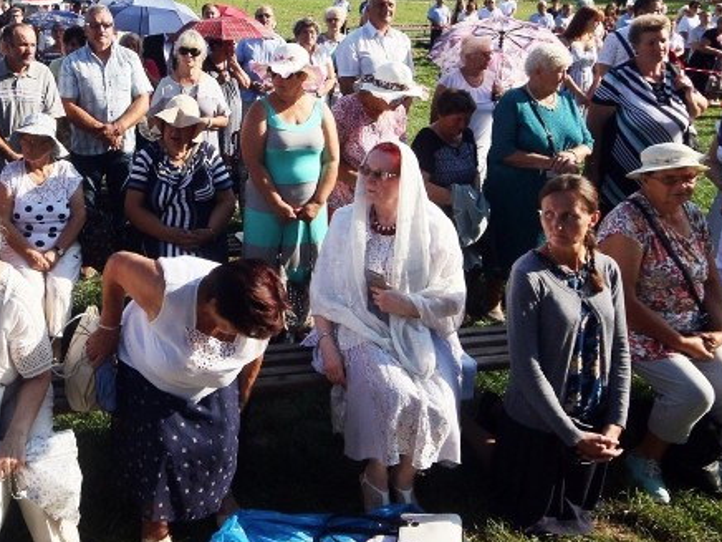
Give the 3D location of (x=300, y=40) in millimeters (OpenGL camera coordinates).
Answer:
(-657, 2475, -8629)

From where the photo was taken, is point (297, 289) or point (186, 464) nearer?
point (186, 464)

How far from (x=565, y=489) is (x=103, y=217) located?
3325 millimetres

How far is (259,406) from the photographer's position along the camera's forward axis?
480cm

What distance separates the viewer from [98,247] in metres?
5.33

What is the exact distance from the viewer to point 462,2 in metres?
23.2

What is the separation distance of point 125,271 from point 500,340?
2287mm

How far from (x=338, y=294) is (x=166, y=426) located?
3.38ft

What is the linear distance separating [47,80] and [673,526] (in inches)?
200

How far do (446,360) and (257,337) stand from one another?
1191mm

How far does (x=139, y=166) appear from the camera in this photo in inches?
184

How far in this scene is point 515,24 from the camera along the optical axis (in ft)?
24.7

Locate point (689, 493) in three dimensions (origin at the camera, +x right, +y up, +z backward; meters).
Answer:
(1.59, -1.07, -4.23)

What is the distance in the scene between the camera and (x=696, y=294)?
13.7 ft

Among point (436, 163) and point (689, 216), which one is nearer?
point (689, 216)

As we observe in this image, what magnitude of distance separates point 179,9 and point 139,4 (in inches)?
26.8

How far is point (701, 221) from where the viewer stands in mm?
4262

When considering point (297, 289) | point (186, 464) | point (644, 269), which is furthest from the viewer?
point (297, 289)

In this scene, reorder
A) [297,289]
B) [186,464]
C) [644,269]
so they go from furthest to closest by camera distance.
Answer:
[297,289] → [644,269] → [186,464]

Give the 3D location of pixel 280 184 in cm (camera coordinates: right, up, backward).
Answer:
(-48, 51, -478)

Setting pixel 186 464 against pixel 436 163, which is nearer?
pixel 186 464

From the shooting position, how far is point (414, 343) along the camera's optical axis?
12.6ft

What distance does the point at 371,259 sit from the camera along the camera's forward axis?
3889 millimetres
